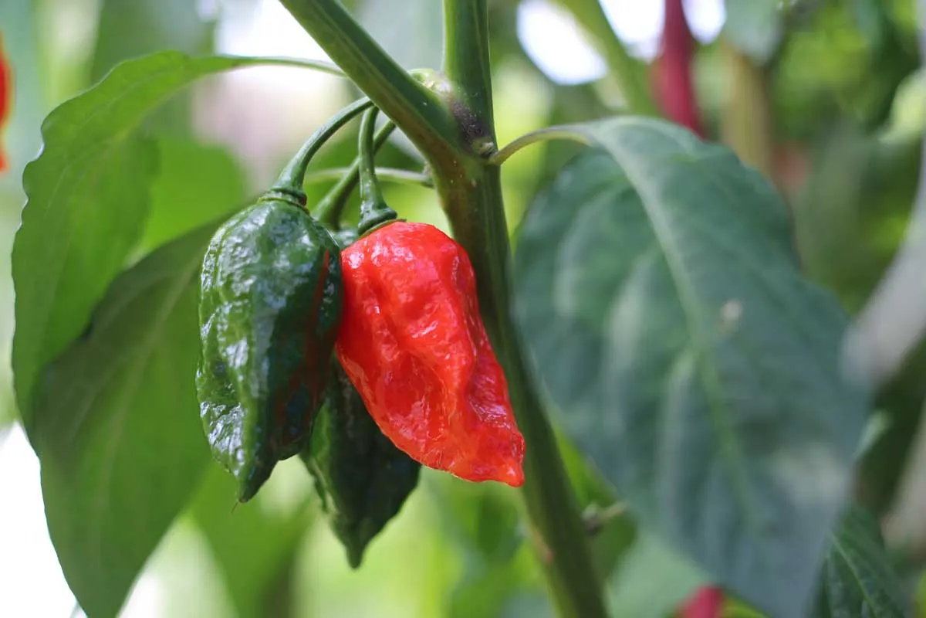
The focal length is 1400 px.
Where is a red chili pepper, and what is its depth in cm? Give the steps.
Position in the image: (427, 353)
Opposite edges: (375, 231), (481, 479)
Size in pixels = sqrt((481 - 375)^2 + (479 - 231)^2) = 270 px
Actual size: about 5.3 cm
Distance = focal length * actual size / size in pixels = 1400 * 5.3 / 270 = 27.5 cm
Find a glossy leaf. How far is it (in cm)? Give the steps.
Position in the image: (88, 205)
Opposite edges: (27, 430), (154, 55)
Size in pixels = sqrt((154 - 27)^2 + (430 - 55)^2) = 396 px
Actual size: about 9.0 cm
Distance = focal length * actual size / size in pixels = 1400 * 9.0 / 396 = 31.8 cm
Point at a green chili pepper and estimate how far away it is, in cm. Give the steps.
Position in the image: (268, 325)
Opposite edges: (241, 500), (349, 106)
Size in pixels = sqrt((349 - 241)^2 + (500 - 106)^2) = 409 px
Actual size: about 7.8 cm
Distance = focal length * actual size / size in pixels = 1400 * 7.8 / 409 = 26.7 cm
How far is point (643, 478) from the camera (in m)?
0.23
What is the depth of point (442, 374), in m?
0.28
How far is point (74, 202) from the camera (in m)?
0.32
